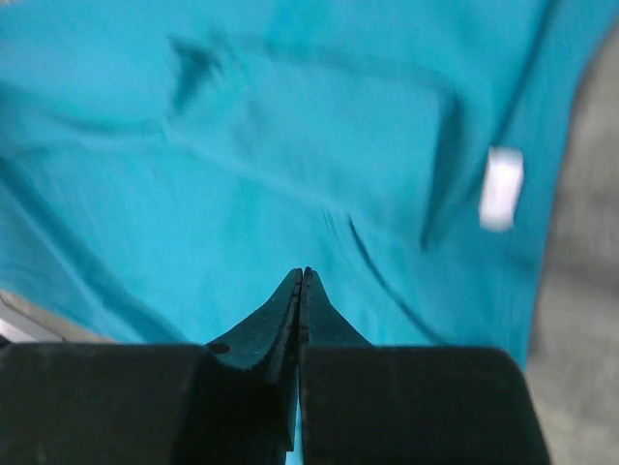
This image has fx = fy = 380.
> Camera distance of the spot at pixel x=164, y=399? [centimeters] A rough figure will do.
3 cm
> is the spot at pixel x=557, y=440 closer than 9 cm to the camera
no
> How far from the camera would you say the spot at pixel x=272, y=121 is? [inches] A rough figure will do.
7 in
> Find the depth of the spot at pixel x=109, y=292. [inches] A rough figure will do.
13 in
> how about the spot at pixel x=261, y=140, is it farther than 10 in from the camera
no
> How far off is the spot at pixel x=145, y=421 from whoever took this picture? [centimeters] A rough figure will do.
3 cm
